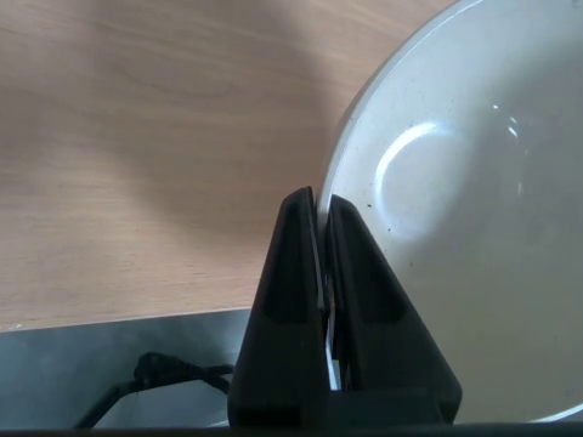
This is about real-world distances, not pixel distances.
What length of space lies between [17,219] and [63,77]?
62 millimetres

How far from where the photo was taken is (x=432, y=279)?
0.17 m

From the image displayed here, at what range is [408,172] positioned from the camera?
169 millimetres

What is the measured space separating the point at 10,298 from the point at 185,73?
0.403 ft

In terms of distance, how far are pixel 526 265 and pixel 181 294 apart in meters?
0.15

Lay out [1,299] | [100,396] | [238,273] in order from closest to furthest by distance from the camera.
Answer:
[1,299] < [238,273] < [100,396]

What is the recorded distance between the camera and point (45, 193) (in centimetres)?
15.1

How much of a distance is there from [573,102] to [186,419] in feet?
2.52

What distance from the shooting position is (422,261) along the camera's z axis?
0.17 meters

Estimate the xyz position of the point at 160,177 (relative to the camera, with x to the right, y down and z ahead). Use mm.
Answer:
(-59, -18, 177)

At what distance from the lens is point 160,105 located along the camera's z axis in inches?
7.18

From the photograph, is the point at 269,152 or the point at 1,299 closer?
the point at 1,299

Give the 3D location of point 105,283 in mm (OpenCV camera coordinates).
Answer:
(-75, 26, 157)

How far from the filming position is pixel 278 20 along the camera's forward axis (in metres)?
0.23

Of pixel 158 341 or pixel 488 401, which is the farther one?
pixel 158 341

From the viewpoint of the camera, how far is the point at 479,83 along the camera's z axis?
153mm

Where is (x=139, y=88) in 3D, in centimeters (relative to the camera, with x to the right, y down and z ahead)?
(-6.9, -5.9, 17.9)

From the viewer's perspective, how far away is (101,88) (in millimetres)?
169

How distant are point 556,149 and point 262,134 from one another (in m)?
0.14

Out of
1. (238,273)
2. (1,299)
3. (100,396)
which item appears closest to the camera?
(1,299)

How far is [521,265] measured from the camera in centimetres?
17.3

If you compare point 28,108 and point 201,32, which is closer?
point 28,108

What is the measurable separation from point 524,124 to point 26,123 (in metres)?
0.20
